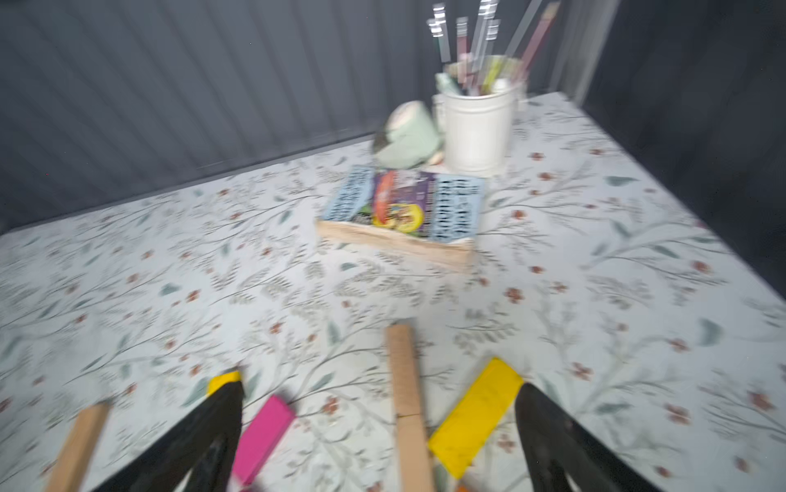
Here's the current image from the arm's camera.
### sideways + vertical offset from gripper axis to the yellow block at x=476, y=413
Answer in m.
right 0.077, down 0.129

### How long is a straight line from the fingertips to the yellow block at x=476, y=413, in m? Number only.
0.171

